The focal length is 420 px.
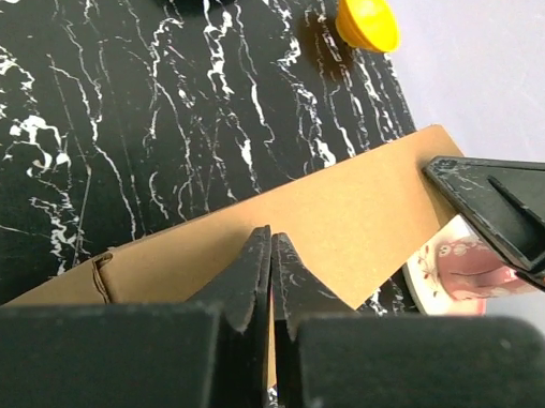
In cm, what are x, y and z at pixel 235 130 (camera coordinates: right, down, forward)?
(-3.7, -7.4, 41.8)

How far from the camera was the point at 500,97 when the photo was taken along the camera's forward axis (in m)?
0.649

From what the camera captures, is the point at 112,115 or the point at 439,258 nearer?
the point at 112,115

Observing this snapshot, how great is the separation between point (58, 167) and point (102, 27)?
13.7 cm

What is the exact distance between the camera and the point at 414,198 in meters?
0.242

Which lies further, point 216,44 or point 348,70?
point 348,70

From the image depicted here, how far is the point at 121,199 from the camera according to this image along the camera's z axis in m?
0.319

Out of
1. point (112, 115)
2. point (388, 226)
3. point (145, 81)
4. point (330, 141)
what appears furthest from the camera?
point (330, 141)

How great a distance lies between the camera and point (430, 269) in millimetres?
567

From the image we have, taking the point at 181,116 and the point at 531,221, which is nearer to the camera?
the point at 531,221

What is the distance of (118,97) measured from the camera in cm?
34.2

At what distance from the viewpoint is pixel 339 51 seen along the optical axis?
59.9cm

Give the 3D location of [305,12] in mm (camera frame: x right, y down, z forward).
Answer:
(46, -268, 570)

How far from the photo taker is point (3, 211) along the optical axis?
0.266 meters

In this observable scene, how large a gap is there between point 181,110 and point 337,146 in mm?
219

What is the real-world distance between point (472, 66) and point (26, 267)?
2.248 feet

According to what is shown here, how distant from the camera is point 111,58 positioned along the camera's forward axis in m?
0.347

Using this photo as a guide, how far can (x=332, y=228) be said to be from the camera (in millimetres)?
185

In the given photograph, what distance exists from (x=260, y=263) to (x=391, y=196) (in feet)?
0.452

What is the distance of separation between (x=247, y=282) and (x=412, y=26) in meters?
0.766

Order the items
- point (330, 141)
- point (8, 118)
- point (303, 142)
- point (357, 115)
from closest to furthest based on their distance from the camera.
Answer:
1. point (8, 118)
2. point (303, 142)
3. point (330, 141)
4. point (357, 115)

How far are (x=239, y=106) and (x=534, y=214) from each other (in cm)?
29.1

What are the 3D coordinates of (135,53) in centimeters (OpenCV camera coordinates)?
(-12.1, -13.4, 36.5)
